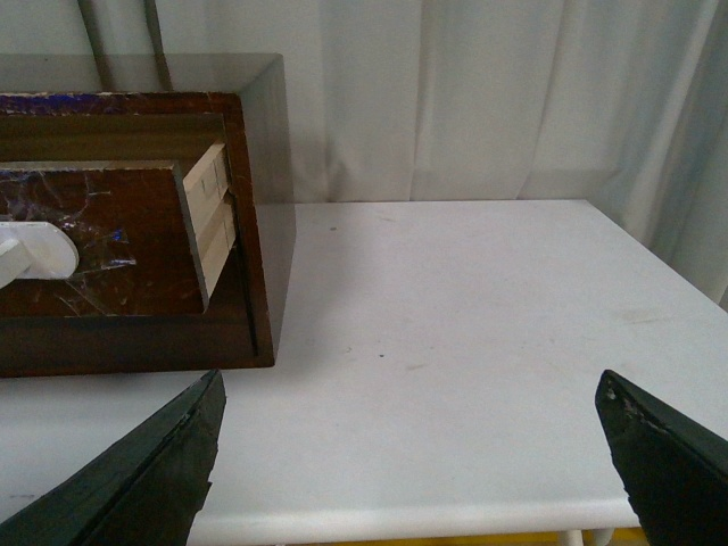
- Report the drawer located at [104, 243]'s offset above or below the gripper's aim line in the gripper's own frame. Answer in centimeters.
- Down by 2.2 centimeters.
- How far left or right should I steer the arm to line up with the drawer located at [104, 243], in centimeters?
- Left by 13.0 centimeters.
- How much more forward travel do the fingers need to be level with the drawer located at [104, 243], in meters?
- 0.114 meters.
